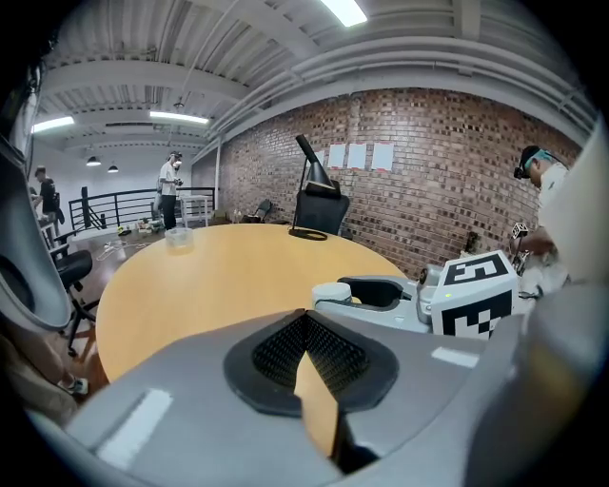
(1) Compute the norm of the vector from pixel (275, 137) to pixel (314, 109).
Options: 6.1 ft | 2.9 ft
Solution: 2.9 ft
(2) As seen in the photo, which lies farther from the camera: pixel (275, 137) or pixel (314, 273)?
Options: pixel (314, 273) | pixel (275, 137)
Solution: pixel (275, 137)
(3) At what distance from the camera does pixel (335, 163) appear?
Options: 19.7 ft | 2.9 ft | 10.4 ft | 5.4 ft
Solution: 5.4 ft
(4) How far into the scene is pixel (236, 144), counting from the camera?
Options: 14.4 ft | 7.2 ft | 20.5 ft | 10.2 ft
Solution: 10.2 ft
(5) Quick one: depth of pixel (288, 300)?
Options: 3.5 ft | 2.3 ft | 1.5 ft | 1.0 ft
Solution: 1.0 ft
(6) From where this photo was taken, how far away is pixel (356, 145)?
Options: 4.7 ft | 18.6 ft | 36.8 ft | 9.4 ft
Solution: 4.7 ft
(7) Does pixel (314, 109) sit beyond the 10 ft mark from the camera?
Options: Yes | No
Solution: No
